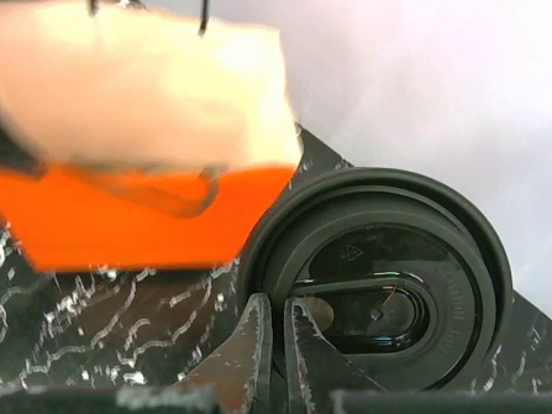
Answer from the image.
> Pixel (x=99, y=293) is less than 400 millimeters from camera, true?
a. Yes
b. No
b.
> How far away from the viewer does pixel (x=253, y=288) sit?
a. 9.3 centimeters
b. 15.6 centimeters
b.
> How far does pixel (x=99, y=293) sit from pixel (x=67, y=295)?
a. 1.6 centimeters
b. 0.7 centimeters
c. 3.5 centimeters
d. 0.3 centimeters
c.
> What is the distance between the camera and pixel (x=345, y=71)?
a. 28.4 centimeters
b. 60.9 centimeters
b.
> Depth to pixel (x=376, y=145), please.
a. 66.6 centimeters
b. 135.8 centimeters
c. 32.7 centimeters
a.
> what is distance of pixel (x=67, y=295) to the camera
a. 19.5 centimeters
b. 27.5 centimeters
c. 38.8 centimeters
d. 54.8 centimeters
d.
